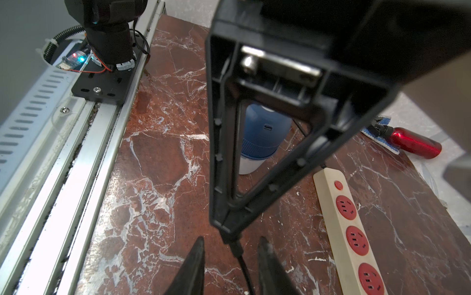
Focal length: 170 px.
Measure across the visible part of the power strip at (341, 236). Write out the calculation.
True size ≈ 5.6 cm
Endpoints: (329, 241), (363, 228)
Size in the image = √((363 - 329)² + (241 - 228)²) = 36 px
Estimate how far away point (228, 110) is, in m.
0.071
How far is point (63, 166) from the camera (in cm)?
20.7
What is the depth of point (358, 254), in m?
0.234
